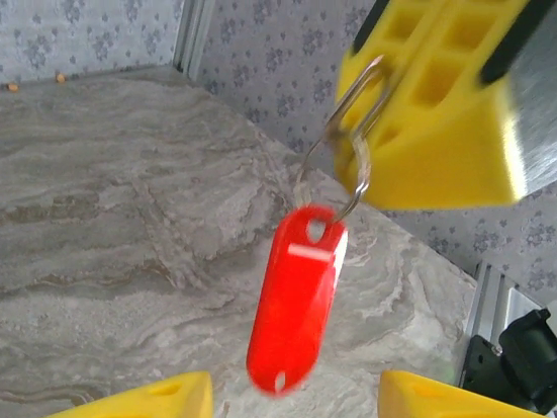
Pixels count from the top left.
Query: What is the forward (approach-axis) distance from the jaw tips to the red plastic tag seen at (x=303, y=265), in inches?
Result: approximately 0.8 in
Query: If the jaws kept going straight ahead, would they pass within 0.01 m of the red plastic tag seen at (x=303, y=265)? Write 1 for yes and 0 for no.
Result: 0
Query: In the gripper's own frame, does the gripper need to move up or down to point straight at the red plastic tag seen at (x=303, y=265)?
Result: up
